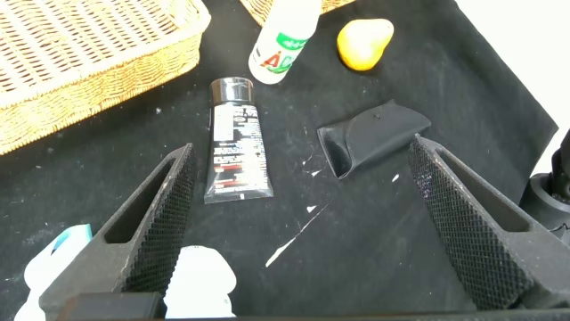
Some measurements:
Teleop here, how wide is the black pouch so I can set the jaws?
Answer:
~6.5 cm.
